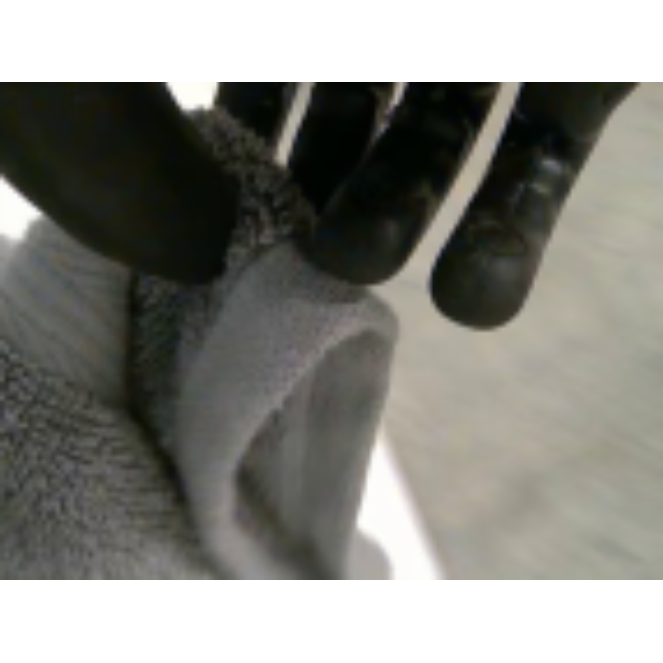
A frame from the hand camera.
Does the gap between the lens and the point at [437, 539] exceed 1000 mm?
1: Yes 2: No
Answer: 2
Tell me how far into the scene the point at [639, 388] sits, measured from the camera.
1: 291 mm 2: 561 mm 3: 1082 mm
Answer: 2
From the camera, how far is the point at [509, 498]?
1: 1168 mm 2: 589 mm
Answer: 2
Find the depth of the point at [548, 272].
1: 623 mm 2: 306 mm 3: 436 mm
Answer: 1
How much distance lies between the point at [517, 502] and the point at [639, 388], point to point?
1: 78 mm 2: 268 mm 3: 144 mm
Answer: 3
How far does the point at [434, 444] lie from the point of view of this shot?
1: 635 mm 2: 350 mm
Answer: 1
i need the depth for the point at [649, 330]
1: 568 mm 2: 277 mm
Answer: 1
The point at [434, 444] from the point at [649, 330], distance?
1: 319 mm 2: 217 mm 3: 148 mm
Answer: 2
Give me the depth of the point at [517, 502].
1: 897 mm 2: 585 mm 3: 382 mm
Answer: 2
